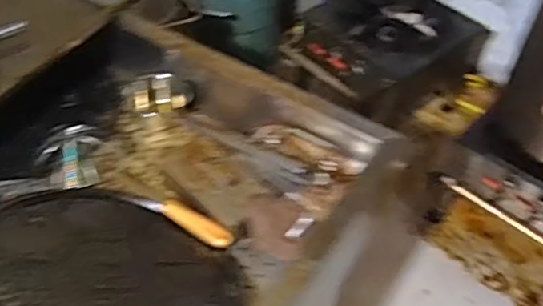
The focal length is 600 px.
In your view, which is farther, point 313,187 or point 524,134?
point 524,134

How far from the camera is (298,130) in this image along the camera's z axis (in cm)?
111.8

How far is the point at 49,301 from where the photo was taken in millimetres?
780

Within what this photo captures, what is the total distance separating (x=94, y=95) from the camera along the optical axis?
1241 mm

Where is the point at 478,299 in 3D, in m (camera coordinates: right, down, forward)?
(0.620, 0.442, 1.846)

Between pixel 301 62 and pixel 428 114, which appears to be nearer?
pixel 301 62

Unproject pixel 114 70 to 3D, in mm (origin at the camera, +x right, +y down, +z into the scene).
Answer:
(-333, -176, 1252)

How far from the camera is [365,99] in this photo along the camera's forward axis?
197.1 cm

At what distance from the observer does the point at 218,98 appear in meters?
1.240

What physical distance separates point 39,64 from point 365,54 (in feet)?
3.998

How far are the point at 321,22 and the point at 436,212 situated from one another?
0.810m

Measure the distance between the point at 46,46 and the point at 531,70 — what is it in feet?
4.012

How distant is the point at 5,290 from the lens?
756 mm

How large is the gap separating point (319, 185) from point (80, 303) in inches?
16.87

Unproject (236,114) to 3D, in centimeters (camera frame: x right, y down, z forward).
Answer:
(-7.4, -8.0, 124.5)

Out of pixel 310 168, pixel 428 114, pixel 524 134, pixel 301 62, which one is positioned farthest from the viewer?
pixel 428 114

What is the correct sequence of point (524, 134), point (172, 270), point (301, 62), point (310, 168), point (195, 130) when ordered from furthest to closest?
point (301, 62)
point (524, 134)
point (195, 130)
point (310, 168)
point (172, 270)

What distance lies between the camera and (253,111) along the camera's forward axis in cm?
123.6

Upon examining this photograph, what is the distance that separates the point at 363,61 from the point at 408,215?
54.3 cm

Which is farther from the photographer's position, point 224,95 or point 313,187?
point 224,95

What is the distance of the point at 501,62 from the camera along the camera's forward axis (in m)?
2.487

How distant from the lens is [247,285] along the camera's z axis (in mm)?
961

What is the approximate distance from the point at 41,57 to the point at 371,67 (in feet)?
3.837
